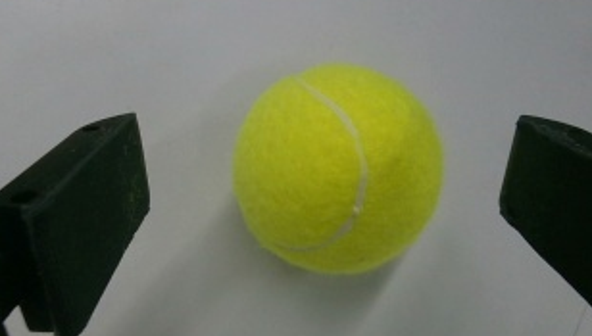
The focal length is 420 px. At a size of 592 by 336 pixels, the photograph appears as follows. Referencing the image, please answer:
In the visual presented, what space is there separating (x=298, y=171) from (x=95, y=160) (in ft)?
0.158

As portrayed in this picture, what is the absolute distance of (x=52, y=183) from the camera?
0.068 meters

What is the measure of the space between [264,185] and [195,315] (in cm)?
5.8

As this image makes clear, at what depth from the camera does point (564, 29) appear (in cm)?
23.9

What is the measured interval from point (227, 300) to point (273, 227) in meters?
0.044

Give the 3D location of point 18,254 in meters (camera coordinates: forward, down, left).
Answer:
(0.064, 0.013, 0.043)

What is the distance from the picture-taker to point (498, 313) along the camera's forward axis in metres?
0.160

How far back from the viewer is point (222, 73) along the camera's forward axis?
7.14 inches

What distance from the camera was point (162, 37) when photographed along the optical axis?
7.23 inches

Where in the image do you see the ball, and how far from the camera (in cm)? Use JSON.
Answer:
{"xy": [337, 168], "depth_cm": 10.5}

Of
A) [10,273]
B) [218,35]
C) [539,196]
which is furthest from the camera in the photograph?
[218,35]

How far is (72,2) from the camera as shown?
183 mm

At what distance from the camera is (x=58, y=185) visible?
0.223 ft

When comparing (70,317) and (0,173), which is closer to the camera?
(70,317)

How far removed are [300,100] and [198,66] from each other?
0.281ft

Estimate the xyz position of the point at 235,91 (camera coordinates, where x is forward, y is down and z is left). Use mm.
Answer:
(179, -33, 26)

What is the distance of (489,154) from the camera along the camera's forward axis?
19.1cm
